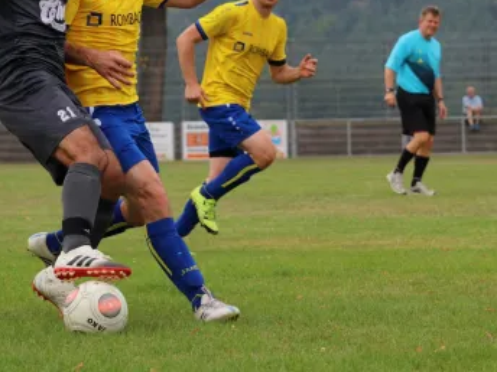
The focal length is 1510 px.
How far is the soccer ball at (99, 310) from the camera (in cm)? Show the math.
Opposite edges: (62, 309), (128, 309)
Real size ≈ 29.3 cm
Size in pixels = 128 − 62 = 66 px
Depth = focal length × real size / size in pixels = 1510 × 29.3 / 66 = 670.3 cm
